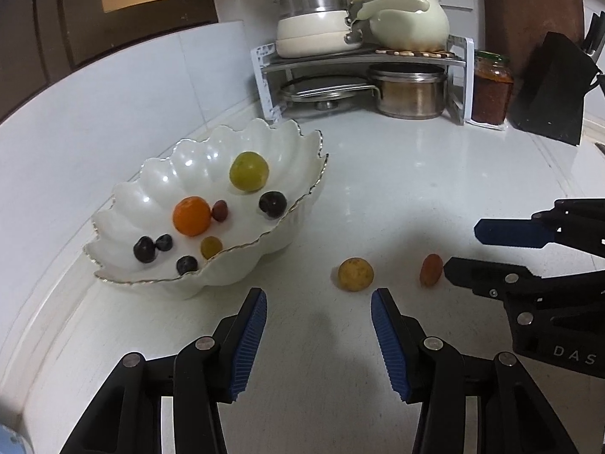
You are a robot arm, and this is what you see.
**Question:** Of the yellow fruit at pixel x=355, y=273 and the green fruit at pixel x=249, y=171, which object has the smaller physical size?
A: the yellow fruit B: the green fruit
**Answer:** A

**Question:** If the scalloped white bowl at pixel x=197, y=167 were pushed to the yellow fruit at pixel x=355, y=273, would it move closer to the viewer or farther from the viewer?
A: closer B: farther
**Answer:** A

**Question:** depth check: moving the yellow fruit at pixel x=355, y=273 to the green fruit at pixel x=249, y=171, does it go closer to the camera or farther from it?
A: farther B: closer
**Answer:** A

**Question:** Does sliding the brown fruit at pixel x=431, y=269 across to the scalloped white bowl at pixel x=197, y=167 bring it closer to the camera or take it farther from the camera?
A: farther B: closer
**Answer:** A

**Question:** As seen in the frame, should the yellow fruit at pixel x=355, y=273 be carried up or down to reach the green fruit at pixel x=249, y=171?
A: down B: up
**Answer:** B

